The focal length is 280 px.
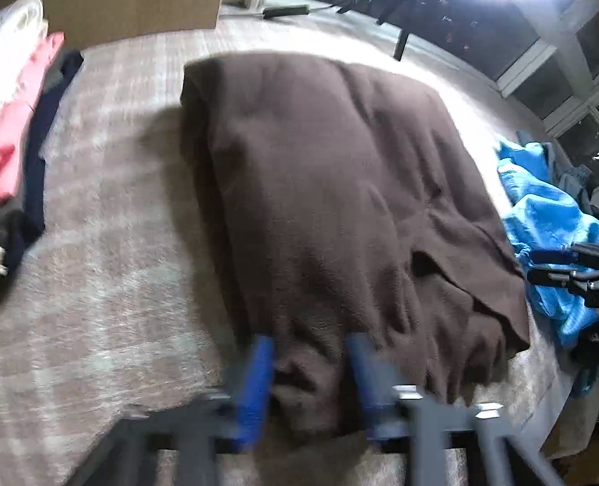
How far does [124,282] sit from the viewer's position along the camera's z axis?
14.4 centimetres

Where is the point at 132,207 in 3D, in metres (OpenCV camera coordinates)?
(-0.115, -0.027, 0.165)

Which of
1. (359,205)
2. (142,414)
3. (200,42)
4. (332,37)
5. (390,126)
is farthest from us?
(332,37)

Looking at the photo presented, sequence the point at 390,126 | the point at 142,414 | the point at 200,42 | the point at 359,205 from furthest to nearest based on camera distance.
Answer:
1. the point at 200,42
2. the point at 390,126
3. the point at 359,205
4. the point at 142,414

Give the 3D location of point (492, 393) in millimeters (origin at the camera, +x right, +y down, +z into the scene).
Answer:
(184, 141, 187)

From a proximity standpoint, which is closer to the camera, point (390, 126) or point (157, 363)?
point (157, 363)

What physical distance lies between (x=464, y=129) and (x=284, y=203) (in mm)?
418

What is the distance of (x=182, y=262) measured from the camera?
0.161 m

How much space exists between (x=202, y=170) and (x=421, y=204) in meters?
0.163

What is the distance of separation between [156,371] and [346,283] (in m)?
0.116

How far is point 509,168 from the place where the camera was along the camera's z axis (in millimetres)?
334

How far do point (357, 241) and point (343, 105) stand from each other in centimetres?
10.7

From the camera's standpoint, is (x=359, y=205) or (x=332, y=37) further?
(x=332, y=37)

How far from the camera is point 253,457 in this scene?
12.3 centimetres

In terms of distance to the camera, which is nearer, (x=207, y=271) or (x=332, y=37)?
(x=207, y=271)

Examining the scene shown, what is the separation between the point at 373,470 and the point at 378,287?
13.1 cm

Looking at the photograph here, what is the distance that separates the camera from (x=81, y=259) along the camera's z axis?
0.139 m

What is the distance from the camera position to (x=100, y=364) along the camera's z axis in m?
0.119

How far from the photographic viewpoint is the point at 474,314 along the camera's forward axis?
0.547ft

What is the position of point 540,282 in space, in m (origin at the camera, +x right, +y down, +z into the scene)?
(0.238, 0.033, 0.195)

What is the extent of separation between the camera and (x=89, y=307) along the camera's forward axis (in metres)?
0.130

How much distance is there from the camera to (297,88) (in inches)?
6.63

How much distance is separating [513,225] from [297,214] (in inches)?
12.58
